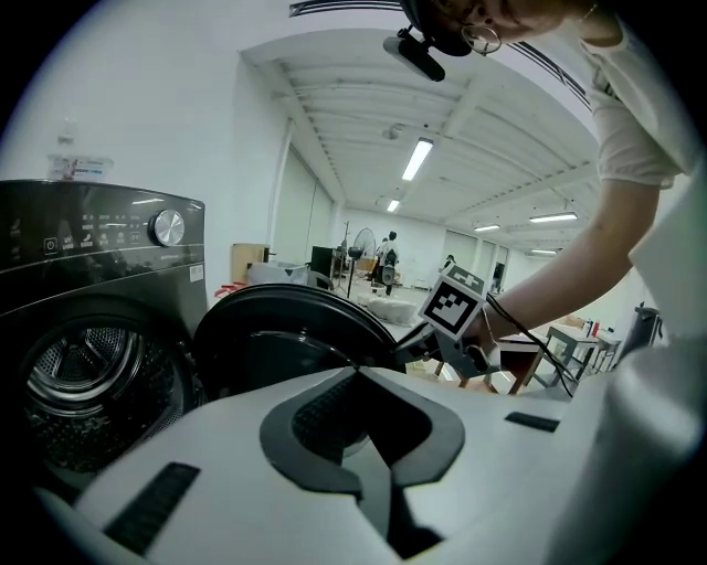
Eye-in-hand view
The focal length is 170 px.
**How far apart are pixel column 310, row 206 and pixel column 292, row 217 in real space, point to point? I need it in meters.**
0.94 m

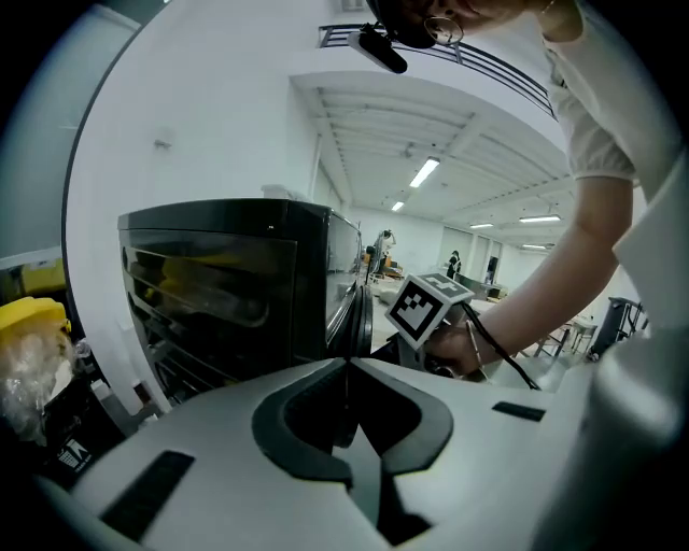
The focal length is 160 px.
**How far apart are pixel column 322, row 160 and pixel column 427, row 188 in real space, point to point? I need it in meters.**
2.89 m

